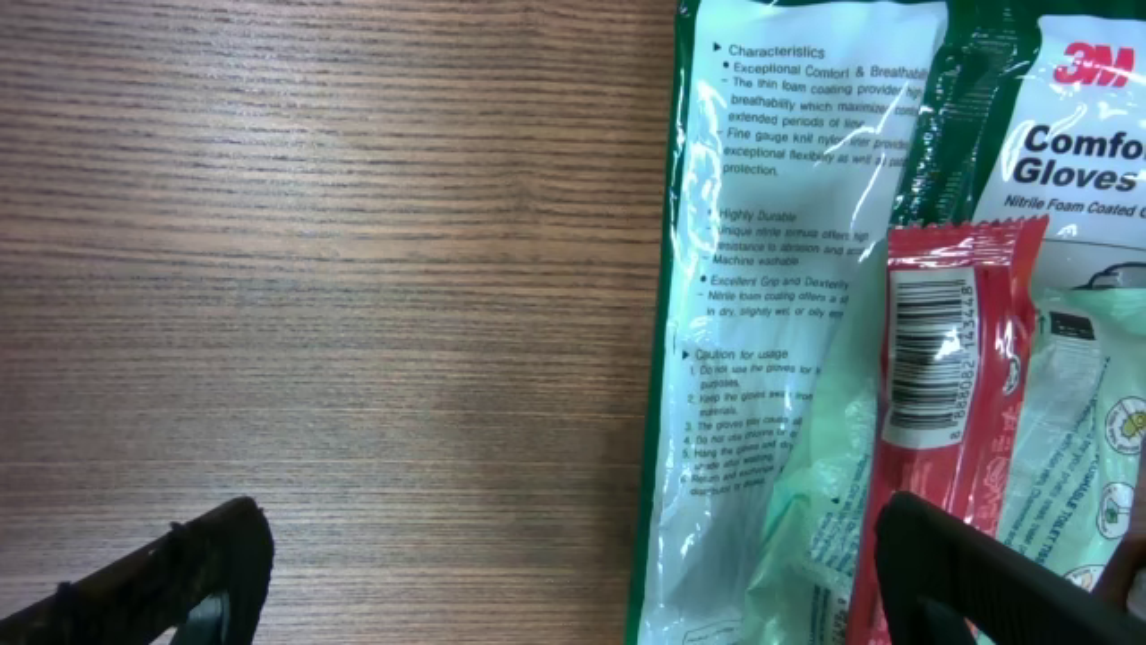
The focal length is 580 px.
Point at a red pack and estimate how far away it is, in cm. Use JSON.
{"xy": [960, 307], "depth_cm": 9.9}
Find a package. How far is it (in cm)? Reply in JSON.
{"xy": [797, 90], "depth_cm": 12.4}
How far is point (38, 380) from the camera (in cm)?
14.8
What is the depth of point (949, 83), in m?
0.124
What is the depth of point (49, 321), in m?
0.144
